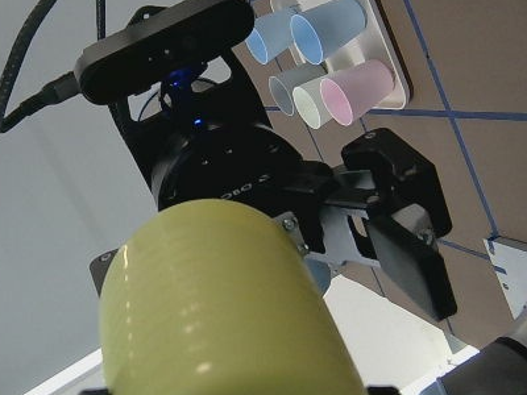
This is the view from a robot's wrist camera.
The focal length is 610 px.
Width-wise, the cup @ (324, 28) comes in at 6 cm.
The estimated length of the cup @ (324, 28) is 10 cm.
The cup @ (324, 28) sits 83 cm from the camera.
